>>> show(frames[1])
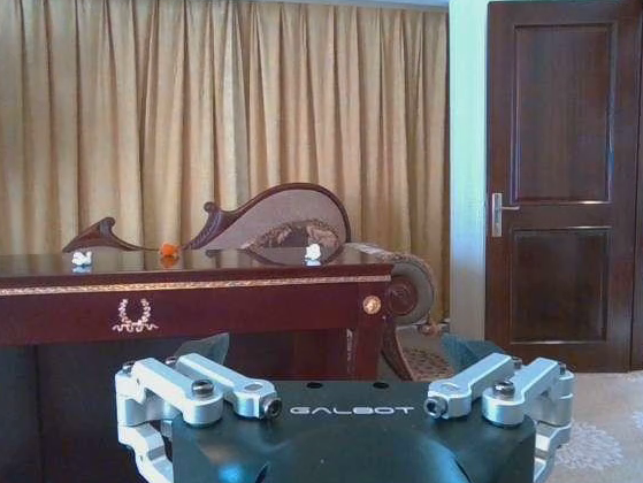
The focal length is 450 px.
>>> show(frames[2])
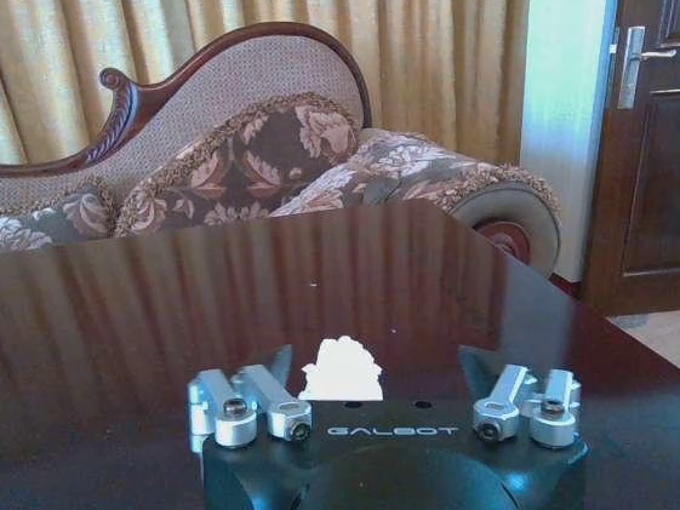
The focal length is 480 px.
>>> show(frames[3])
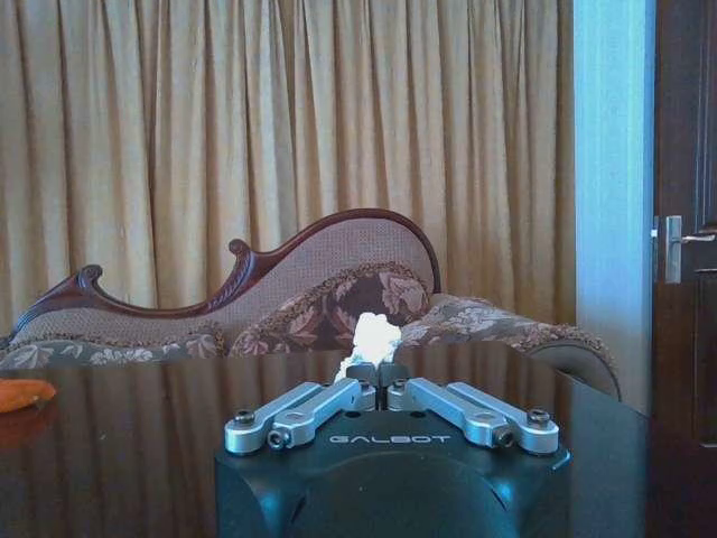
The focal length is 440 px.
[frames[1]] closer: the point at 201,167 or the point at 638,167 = point at 638,167
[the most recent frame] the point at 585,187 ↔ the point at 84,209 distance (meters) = 2.38
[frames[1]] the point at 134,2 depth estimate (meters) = 2.90
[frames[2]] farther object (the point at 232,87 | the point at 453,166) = point at 232,87
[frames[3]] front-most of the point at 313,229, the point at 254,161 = point at 313,229
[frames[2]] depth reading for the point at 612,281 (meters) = 1.70
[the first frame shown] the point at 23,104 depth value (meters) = 2.81
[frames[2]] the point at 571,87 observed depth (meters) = 1.65
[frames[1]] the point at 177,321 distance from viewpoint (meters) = 1.00
